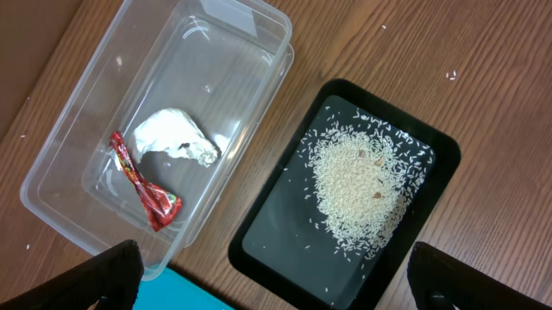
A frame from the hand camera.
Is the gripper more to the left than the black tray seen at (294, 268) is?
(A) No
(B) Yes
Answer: B
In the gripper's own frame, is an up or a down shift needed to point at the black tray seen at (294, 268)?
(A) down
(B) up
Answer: A
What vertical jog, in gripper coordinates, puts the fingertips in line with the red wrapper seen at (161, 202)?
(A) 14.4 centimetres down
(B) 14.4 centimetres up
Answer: A
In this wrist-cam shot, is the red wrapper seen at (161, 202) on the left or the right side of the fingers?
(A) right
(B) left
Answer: B
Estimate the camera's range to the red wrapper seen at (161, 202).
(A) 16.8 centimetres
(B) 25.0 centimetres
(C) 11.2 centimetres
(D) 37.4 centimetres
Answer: D
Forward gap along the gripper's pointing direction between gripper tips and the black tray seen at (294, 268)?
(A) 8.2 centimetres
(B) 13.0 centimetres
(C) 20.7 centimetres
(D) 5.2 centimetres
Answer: C
